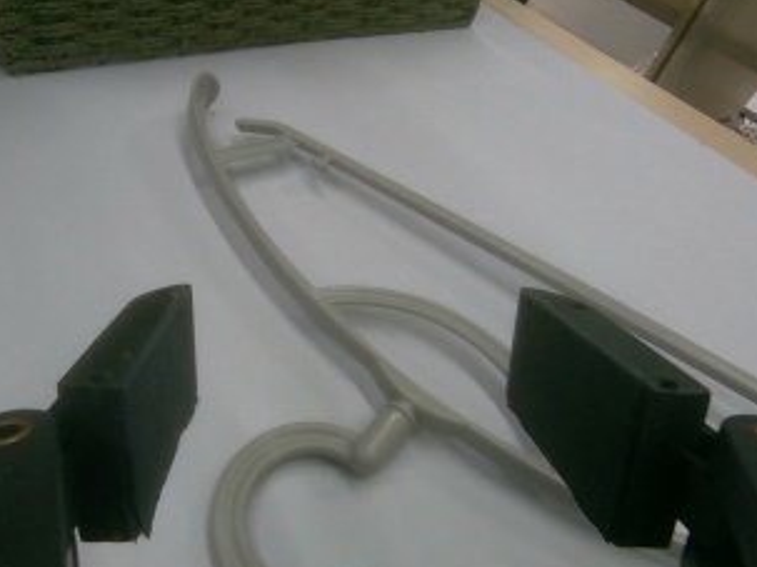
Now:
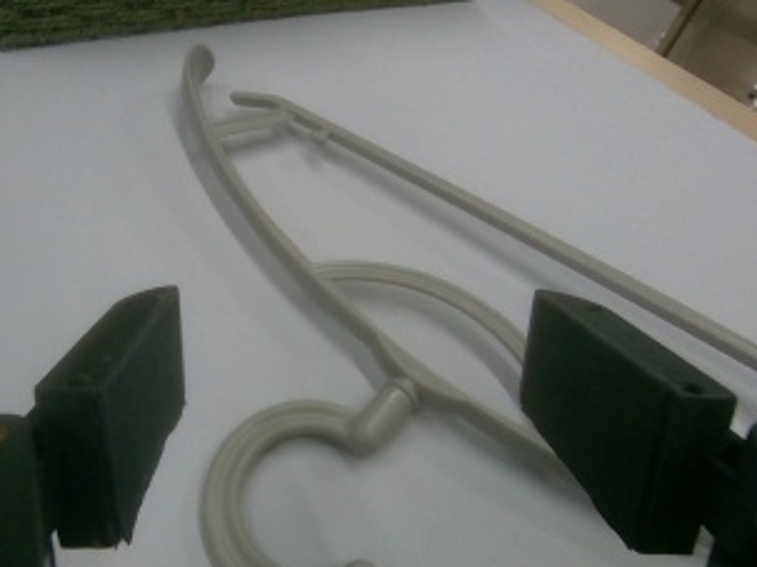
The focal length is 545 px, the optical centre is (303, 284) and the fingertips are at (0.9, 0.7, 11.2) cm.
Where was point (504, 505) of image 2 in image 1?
[499, 525]
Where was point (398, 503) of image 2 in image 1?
[397, 522]
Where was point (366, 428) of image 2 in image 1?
[366, 449]
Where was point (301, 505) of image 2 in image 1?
[304, 524]
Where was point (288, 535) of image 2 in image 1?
[291, 553]
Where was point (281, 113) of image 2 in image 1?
[284, 140]
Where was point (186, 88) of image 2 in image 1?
[191, 114]
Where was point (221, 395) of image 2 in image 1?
[226, 416]
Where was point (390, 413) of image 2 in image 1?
[390, 434]
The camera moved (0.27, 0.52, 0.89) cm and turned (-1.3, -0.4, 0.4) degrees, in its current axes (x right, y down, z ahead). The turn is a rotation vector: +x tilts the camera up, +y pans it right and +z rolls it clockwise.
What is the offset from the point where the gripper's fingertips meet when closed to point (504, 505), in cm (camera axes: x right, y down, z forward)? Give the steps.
Same point in image 1: (499, 525)
Lens distortion: small
With the camera's turn undone = (499, 525) rotated by (1.3, 0.4, -0.4) degrees = (503, 510)
Parallax in y = 510 - 505 = 5 px, too small to triangulate
Depth: about 17.7 cm
Right of the camera = (x - centre x) * depth / focal length = (504 - 303) * 17.7 / 545 = 6.5 cm
Down from the camera = (y - centre y) * depth / focal length = (505 - 284) * 17.7 / 545 = 7.2 cm
From the fingertips = (right, down, depth) - fingertips = (6.5, 7.2, 17.7) - (0.9, 0.7, 11.2) = (5.6, 6.5, 6.5) cm
Between the fingers? no
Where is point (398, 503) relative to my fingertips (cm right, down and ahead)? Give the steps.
Same point in image 1: (397, 522)
Lens distortion: small
With the camera's turn undone = (397, 522) rotated by (1.3, 0.4, -0.4) degrees = (402, 507)
Parallax in x = 402 - 398 = 4 px, too small to triangulate
Depth: about 17.5 cm
Right of the camera = (x - centre x) * depth / focal length = (398 - 303) * 17.5 / 545 = 3.1 cm
Down from the camera = (y - centre y) * depth / focal length = (503 - 284) * 17.5 / 545 = 7.0 cm
From the fingertips = (right, down, depth) - fingertips = (3.1, 7.0, 17.5) - (0.9, 0.7, 11.2) = (2.2, 6.3, 6.3) cm
Between the fingers? no
